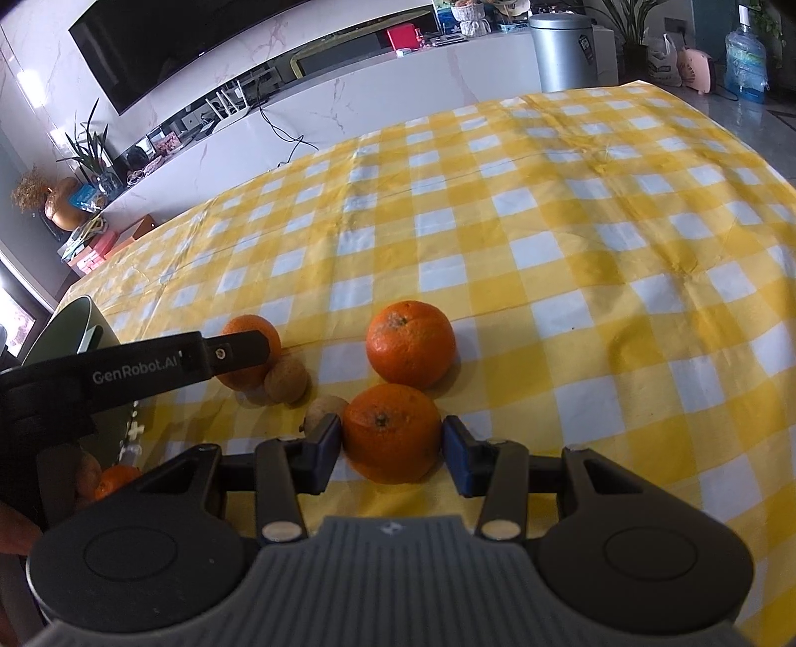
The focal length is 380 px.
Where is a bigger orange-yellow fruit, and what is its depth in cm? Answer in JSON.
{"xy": [391, 423], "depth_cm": 12.9}
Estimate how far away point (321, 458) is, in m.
0.106
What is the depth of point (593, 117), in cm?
31.2
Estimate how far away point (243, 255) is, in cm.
33.9
